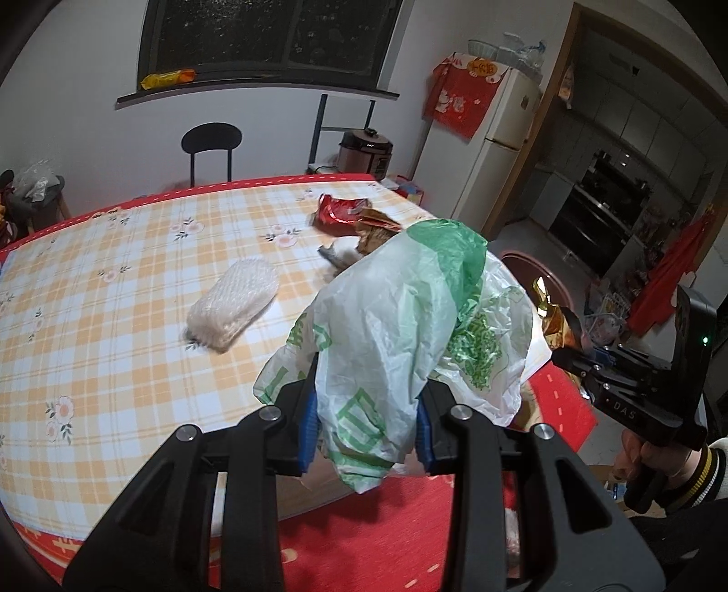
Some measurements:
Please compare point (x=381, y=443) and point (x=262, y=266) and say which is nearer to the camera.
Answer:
Point (x=381, y=443) is nearer the lens.
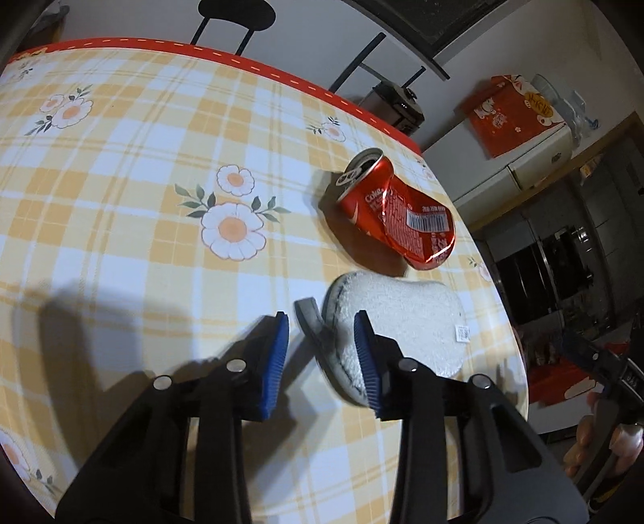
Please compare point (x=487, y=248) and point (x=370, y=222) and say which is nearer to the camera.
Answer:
Point (x=370, y=222) is nearer the lens.
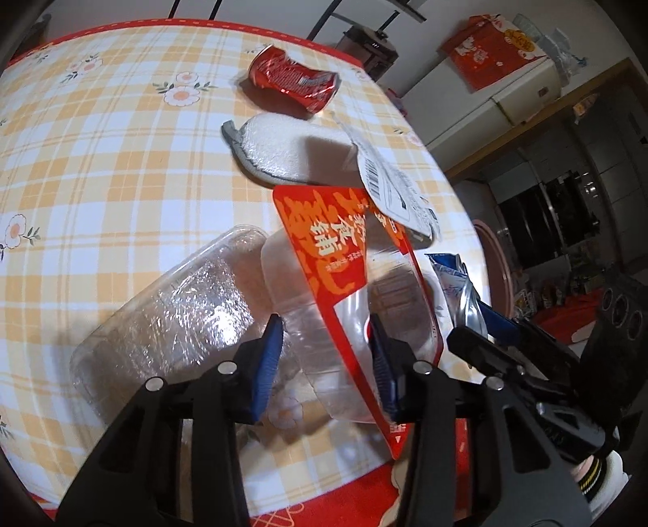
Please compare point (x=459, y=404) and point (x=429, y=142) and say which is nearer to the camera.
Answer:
Point (x=459, y=404) is nearer the lens.
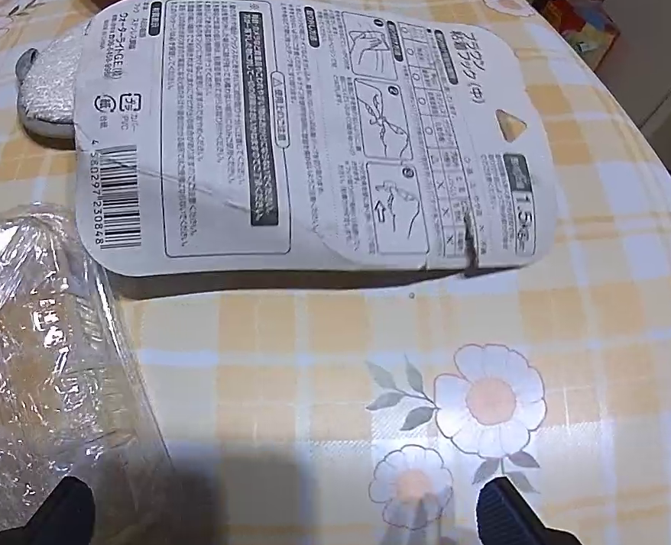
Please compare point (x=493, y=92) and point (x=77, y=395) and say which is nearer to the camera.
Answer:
Point (x=77, y=395) is nearer the lens.
